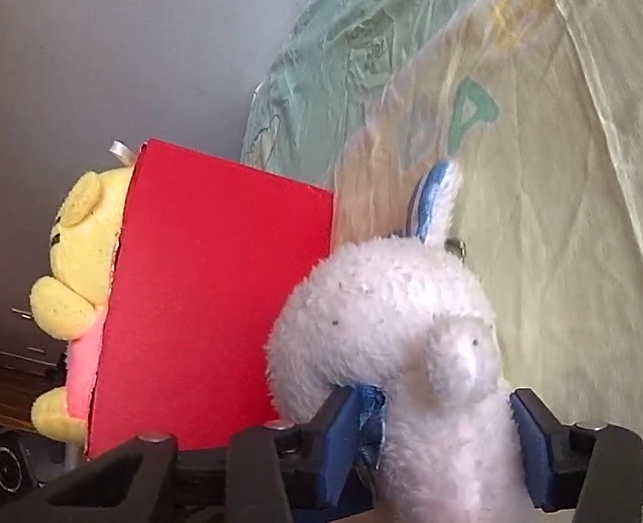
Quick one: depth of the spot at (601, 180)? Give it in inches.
6.0
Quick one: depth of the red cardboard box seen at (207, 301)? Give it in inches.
11.8
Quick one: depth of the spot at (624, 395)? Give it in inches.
5.0
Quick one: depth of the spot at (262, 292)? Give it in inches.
12.5
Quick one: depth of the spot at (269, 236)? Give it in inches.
13.1
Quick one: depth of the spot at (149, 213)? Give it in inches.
11.9
